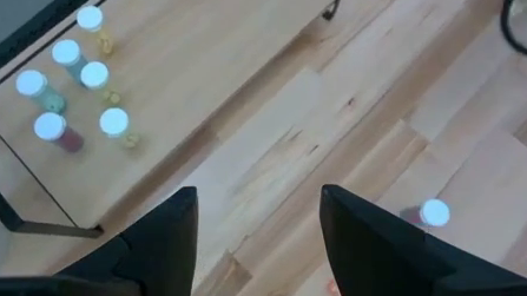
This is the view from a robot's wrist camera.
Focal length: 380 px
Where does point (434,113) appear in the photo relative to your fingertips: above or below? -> Above
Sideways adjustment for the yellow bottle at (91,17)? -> Left: 14.7 centimeters
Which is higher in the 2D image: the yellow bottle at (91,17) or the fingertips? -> The yellow bottle at (91,17)
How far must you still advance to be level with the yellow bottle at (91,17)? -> Approximately 31.0 centimeters
